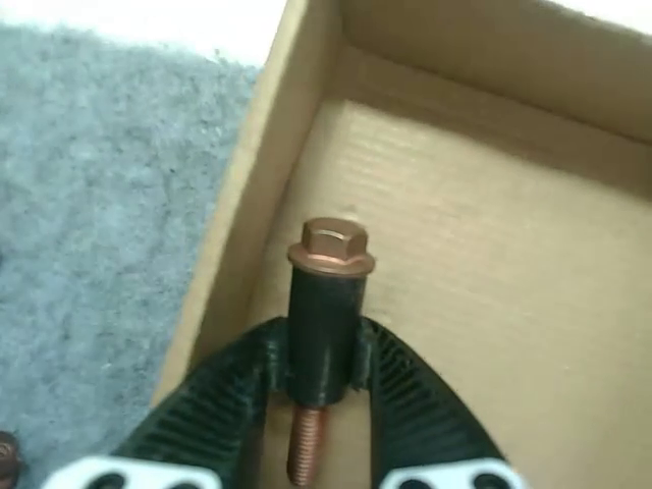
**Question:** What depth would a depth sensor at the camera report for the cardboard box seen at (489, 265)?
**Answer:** 0.145 meters

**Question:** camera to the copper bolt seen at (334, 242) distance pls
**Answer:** 0.108 meters

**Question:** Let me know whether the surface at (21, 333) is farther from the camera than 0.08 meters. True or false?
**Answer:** true

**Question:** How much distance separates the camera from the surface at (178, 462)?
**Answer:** 0.075 meters

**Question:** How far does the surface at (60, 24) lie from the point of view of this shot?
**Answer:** 0.140 meters

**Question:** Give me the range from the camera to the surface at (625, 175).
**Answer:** 0.146 meters

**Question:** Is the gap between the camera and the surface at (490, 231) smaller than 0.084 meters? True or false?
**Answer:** false

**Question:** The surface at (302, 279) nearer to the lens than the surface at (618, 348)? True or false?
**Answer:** true

